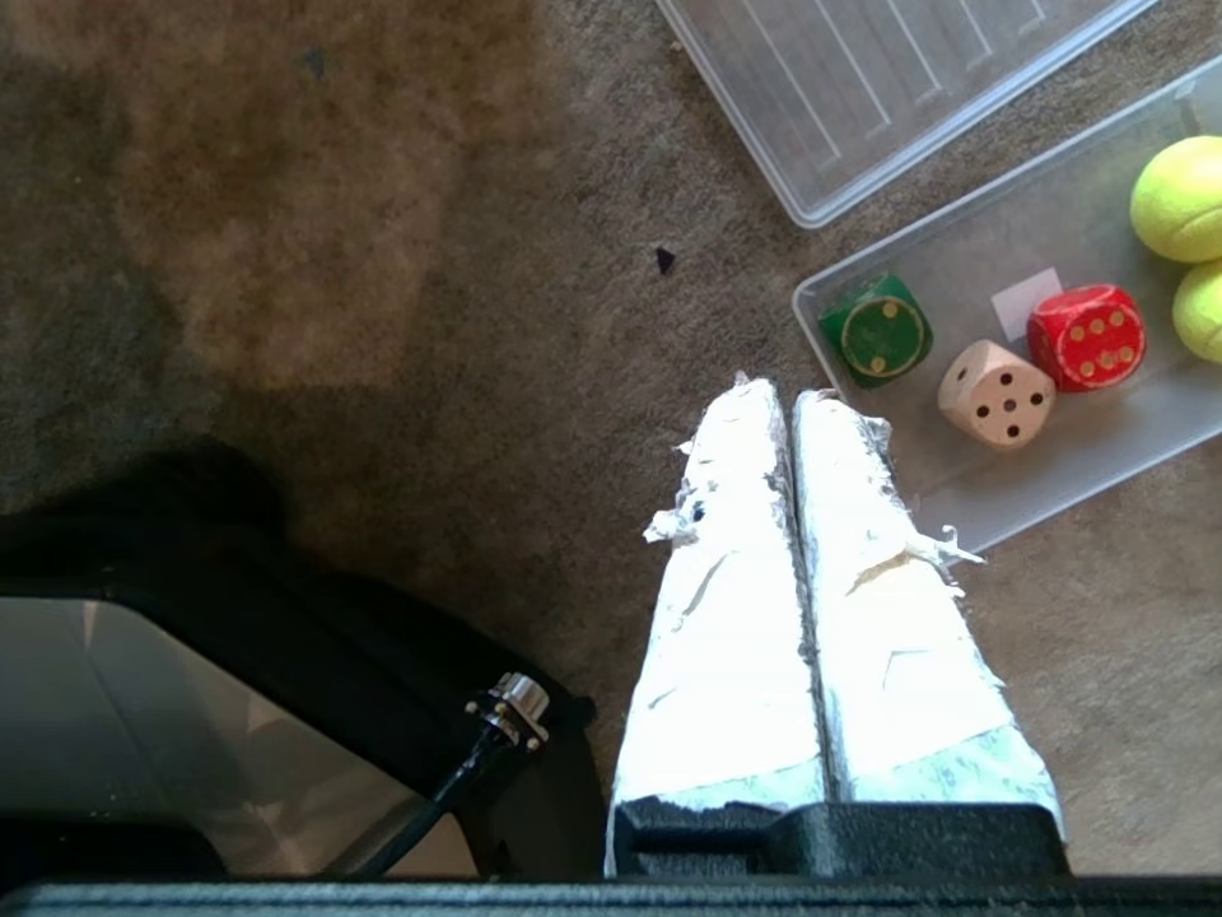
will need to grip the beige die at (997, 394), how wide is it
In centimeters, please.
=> 6.1 cm.
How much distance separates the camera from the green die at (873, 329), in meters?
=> 0.445 m.
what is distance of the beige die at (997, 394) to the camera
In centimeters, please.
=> 45.5 cm.
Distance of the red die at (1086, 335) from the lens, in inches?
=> 17.6 in.
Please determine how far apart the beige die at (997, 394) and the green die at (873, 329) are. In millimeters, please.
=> 79 mm.
